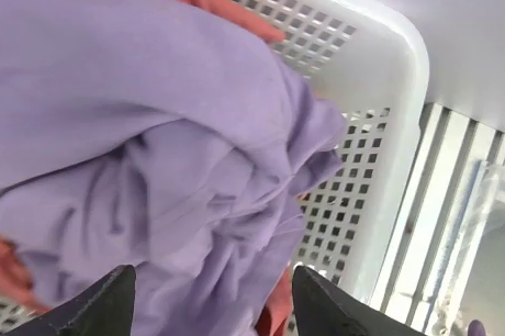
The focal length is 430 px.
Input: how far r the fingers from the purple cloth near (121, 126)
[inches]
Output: 3.8
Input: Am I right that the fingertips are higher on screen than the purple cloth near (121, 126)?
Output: no
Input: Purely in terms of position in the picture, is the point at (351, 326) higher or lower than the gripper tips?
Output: lower
